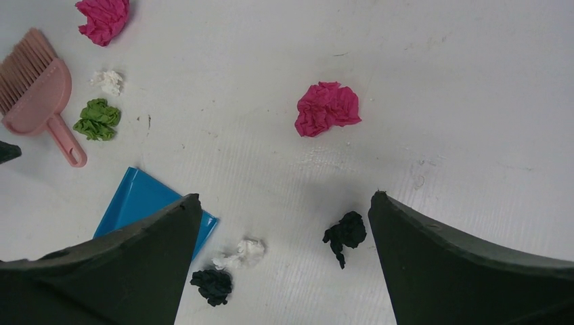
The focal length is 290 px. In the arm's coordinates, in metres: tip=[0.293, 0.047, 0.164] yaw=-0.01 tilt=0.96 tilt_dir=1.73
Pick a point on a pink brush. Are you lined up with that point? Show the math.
Pink brush: pixel (34, 72)
Going straight down, the gripper lands at: (322, 191)
Gap right in the picture ≈ -0.381 m
Gap up in the picture ≈ 0.155 m
Picture right, in the arm's axes = (cos(yaw), sin(yaw)) = (cos(-0.01), sin(-0.01)) = (1.000, -0.010)
Picture up, in the arm's axes = (-sin(yaw), cos(yaw)) = (0.010, 1.000)
Move = gap right × picture right + gap up × picture up = -0.381 × (1.000, -0.010) + 0.155 × (0.010, 1.000) = (-0.379, 0.159) m
New position = tip + move = (0.293, 0.047) + (-0.379, 0.159) = (-0.086, 0.206) m
Distance to move = √((-0.379)² + 0.159²) = 0.411 m
Lined up (within 0.02 m)? 0.411 ≥ 0.02, so no
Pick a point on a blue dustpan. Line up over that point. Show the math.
Blue dustpan: pixel (142, 196)
Going straight down, the gripper lands at: (322, 191)
Gap right in the picture ≈ -0.211 m
Gap up in the picture ≈ -0.007 m
Picture right, in the arm's axes = (cos(yaw), sin(yaw)) = (cos(-0.01), sin(-0.01)) = (1.000, -0.010)
Picture up, in the arm's axes = (-sin(yaw), cos(yaw)) = (0.010, 1.000)
Move = gap right × picture right + gap up × picture up = -0.211 × (1.000, -0.010) + (-0.007) × (0.010, 1.000) = (-0.211, -0.005) m
New position = tip + move = (0.293, 0.047) + (-0.211, -0.005) = (0.082, 0.042) m
Distance to move = √((-0.211)² + (-0.005)²) = 0.211 m
Lined up before moving (within 0.02 m)? 0.211 ≥ 0.02, so no
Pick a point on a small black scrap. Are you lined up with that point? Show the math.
Small black scrap: pixel (345, 233)
Going straight down, the gripper lands at: (322, 191)
Gap right in the picture ≈ 0.023 m
Gap up in the picture ≈ -0.039 m
Picture right, in the arm's axes = (cos(yaw), sin(yaw)) = (cos(-0.01), sin(-0.01)) = (1.000, -0.010)
Picture up, in the arm's axes = (-sin(yaw), cos(yaw)) = (0.010, 1.000)
Move = gap right × picture right + gap up × picture up = 0.023 × (1.000, -0.010) + (-0.039) × (0.010, 1.000) = (0.023, -0.039) m
New position = tip + move = (0.293, 0.047) + (0.023, -0.039) = (0.316, 0.008) m
Distance to move = √(0.023² + (-0.039)²) = 0.045 m
Lined up (within 0.02 m)? 0.045 ≥ 0.02, so no
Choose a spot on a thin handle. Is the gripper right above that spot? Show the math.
Thin handle: pixel (60, 133)
Going straight down, the gripper lands at: (322, 191)
Gap right in the picture ≈ -0.338 m
Gap up in the picture ≈ 0.073 m
Picture right, in the arm's axes = (cos(yaw), sin(yaw)) = (cos(-0.01), sin(-0.01)) = (1.000, -0.010)
Picture up, in the arm's axes = (-sin(yaw), cos(yaw)) = (0.010, 1.000)
Move = gap right × picture right + gap up × picture up = -0.338 × (1.000, -0.010) + 0.073 × (0.010, 1.000) = (-0.337, 0.076) m
New position = tip + move = (0.293, 0.047) + (-0.337, 0.076) = (-0.044, 0.123) m
Distance to move = √((-0.337)² + 0.076²) = 0.345 m
Lined up (within 0.02 m)? 0.345 ≥ 0.02, so no
